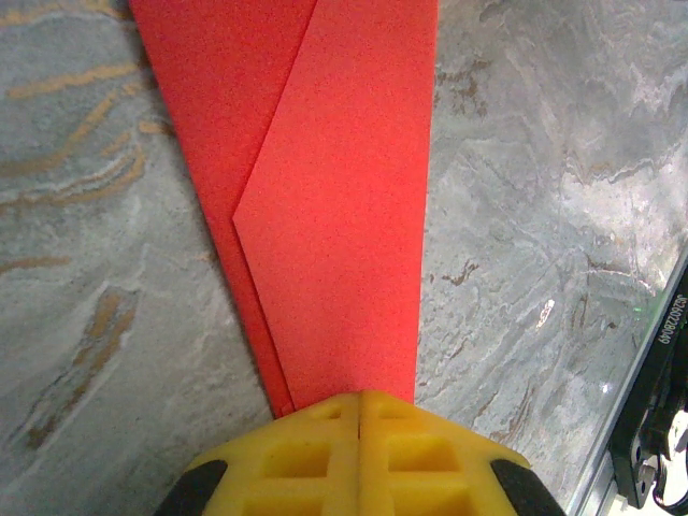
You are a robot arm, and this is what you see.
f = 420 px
> find the forward offset of the red paper near (328, 217) from the fingertips along the gripper's pointing direction
Report lengths in cm. Answer in JSON.
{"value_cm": 0.7}
> in the cam frame, jaws up or down toward the red paper near (328, 217)
Answer in JSON.
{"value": "up"}
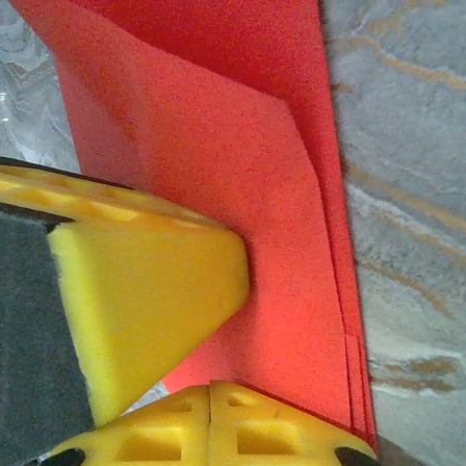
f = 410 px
> find the forward offset of the red paper sheet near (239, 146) from the fingertips along the gripper's pointing direction
Report lengths in cm. Answer in JSON.
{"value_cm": 0.9}
> in the cam frame, jaws up or down toward the red paper sheet
Answer in JSON.
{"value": "up"}
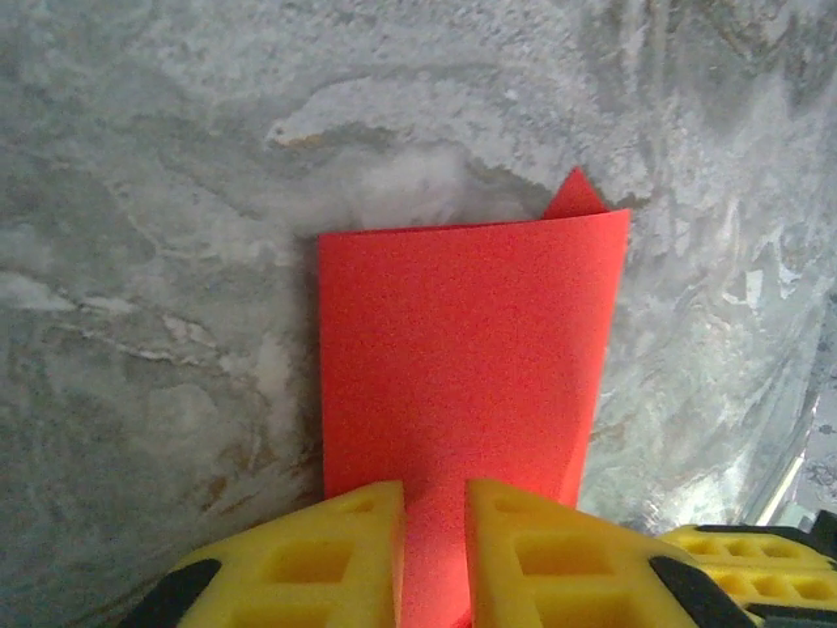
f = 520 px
> find the forward offset of the red paper sheet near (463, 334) from the fingertips along the gripper's pointing direction
Report lengths in cm. Answer in JSON.
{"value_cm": 2.2}
> in the cam frame, jaws up or down toward the red paper sheet
Answer in JSON.
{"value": "up"}
